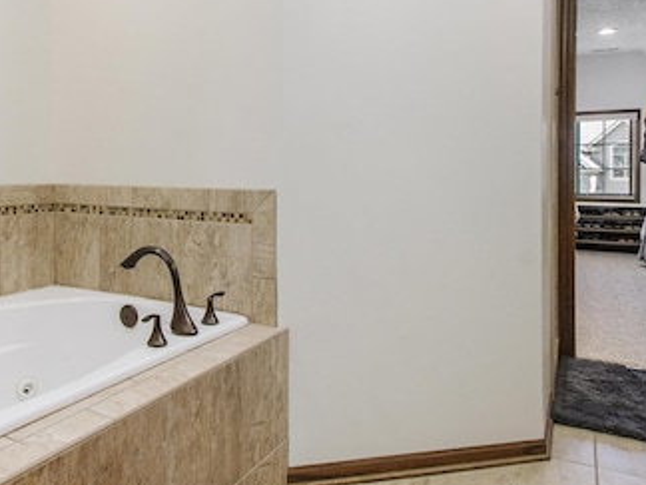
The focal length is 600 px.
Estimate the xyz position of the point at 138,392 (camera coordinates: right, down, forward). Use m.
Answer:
(-0.44, 0.35, 1.42)

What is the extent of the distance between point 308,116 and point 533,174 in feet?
2.64

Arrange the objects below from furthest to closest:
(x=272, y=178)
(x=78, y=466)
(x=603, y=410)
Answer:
(x=603, y=410) > (x=272, y=178) > (x=78, y=466)

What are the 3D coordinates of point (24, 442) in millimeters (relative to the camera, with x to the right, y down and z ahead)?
(-583, 389, 1138)

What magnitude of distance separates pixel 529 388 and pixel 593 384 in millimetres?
973

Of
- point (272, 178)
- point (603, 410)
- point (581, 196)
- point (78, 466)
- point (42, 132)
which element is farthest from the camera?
point (581, 196)

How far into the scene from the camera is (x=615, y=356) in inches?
141

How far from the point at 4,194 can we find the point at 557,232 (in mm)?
2597

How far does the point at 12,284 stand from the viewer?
2.27 metres

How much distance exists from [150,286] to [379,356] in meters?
0.87

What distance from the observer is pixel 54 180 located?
2.42 meters

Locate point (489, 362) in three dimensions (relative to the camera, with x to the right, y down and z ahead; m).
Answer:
(0.54, 0.39, 2.24)

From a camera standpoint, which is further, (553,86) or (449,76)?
(553,86)

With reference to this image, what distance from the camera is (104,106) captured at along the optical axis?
2259mm

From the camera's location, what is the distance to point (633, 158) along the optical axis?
8.13 metres

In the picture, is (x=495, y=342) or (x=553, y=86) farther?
(x=553, y=86)

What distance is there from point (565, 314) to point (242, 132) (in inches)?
87.5

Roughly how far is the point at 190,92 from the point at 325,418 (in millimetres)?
1199

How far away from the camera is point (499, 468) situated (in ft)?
7.42

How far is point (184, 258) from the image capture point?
2.16 meters

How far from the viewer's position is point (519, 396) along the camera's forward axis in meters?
2.28

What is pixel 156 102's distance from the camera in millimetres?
2138

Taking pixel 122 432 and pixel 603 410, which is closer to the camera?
pixel 122 432
